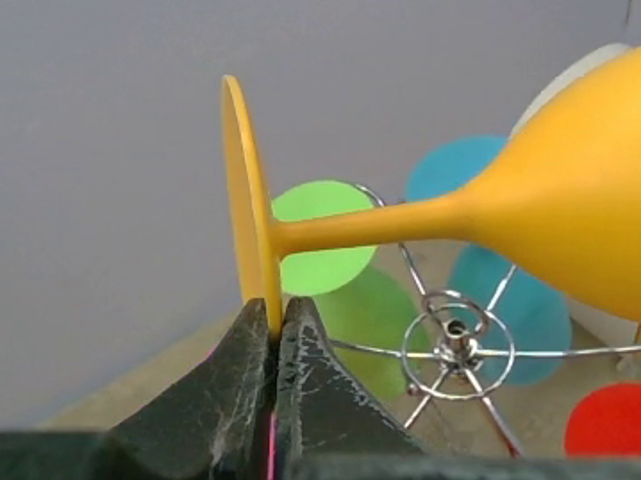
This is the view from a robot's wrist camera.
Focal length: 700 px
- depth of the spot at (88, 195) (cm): 62.1
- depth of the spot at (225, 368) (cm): 10.3
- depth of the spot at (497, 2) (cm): 76.2
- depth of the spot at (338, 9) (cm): 64.9
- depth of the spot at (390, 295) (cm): 45.3
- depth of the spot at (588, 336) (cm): 69.8
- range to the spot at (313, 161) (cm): 75.1
